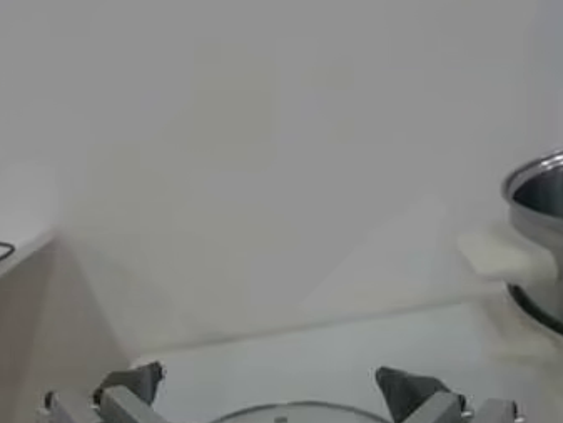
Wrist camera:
Operator: ok so the surface at (47,161) and the surface at (338,387), which one is further away from the camera in this shot
Robot: the surface at (47,161)
Operator: From where this photo was taken, how far away is the surface at (228,189)? [inches]
Robot: 28.0 inches
Operator: Judging from the image, how far is the surface at (228,189) from the surface at (47,161)? [inches]
Robot: 9.6 inches
Operator: Give me the range from the camera to the surface at (371,91). [inches]
Robot: 26.5 inches
Operator: Is the surface at (441,59) nearer than 50 inches to the camera or not? (yes/no)
Robot: yes
Operator: What's the 3D distance the surface at (338,387) to the surface at (121,82)? [inches]
Robot: 17.7 inches
Operator: How far away does the surface at (132,276) sit from the point where this was shot? [inches]
Robot: 29.3 inches
Operator: What distance is the surface at (121,82) from the camera at? [inches]
Robot: 27.2 inches
